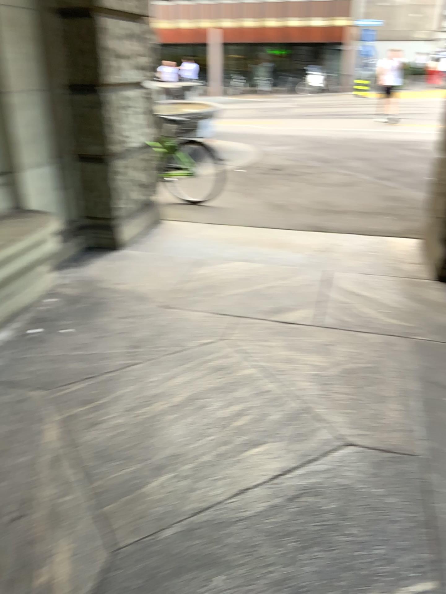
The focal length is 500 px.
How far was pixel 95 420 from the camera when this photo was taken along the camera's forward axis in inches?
85.7

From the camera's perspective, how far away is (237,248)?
14.0ft

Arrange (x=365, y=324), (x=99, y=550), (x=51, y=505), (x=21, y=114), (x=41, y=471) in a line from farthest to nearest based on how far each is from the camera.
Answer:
(x=21, y=114) > (x=365, y=324) > (x=41, y=471) > (x=51, y=505) > (x=99, y=550)

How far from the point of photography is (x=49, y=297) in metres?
3.28

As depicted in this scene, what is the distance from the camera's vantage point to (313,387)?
2.40 m

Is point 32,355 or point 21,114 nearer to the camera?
point 32,355

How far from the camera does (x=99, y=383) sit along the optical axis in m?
2.43

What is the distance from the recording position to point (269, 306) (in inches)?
126

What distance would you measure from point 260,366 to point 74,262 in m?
1.98

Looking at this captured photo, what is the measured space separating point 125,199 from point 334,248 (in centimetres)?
182

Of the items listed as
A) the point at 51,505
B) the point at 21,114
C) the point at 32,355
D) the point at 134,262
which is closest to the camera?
the point at 51,505

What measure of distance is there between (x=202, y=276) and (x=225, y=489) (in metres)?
2.02

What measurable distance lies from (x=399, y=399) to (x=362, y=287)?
4.21 feet

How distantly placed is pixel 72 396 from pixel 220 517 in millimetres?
967

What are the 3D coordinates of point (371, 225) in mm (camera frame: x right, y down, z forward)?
(1439, -630, 4785)

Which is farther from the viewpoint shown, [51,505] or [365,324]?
[365,324]

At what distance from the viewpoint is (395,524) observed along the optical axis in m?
1.69

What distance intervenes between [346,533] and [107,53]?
11.5 feet

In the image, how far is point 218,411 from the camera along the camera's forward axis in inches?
88.4

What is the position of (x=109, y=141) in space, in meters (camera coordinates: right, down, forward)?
(-0.90, -1.18, 3.95)

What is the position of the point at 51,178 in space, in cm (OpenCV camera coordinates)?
(-126, -82, 366)

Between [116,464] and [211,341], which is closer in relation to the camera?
[116,464]

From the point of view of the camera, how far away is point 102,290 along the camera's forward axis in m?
3.41
